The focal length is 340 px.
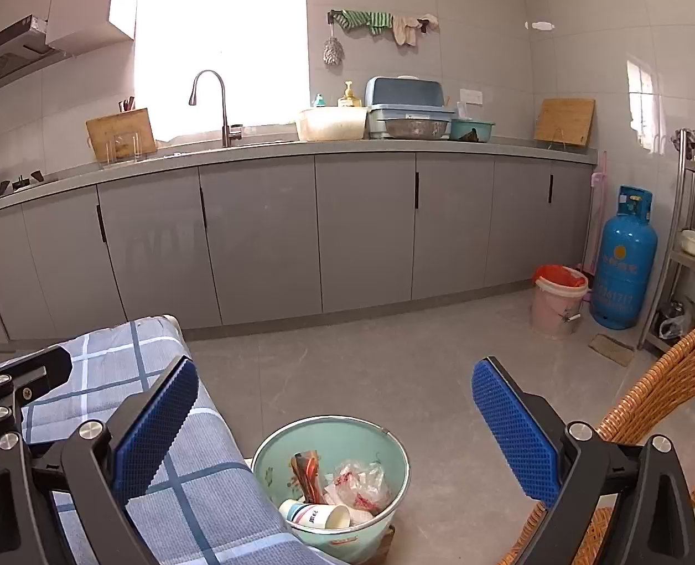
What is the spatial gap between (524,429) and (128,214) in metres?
1.346

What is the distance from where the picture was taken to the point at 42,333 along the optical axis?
3.690ft

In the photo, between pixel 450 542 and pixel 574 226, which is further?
pixel 574 226

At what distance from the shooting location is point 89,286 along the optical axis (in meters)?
1.124

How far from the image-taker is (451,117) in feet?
4.535

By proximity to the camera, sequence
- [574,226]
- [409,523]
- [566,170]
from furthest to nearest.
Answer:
[574,226], [566,170], [409,523]

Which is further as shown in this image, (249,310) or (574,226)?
(574,226)

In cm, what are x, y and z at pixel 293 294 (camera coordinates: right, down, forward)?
(-21.8, 5.0, 137.5)

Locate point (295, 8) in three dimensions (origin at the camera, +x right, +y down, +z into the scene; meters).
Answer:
(-0.260, -1.436, 1.353)

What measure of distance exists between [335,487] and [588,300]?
1.742 metres

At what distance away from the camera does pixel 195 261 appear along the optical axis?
1.214 metres

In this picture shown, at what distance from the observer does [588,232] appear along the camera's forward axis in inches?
65.79

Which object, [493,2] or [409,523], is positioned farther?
[493,2]

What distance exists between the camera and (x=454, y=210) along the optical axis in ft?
4.608

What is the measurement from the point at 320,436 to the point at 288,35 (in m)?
1.785

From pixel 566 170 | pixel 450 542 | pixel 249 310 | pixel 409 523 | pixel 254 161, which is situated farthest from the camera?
pixel 566 170

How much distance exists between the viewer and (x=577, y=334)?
1315 millimetres

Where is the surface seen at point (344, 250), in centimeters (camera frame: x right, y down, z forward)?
(-1.2, -12.7, 135.1)

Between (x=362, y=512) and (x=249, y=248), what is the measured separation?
3.354 ft

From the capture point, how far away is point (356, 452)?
527 millimetres

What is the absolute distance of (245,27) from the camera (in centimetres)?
133.8

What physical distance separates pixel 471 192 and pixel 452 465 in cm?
109.1

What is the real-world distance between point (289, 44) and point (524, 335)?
1819 millimetres
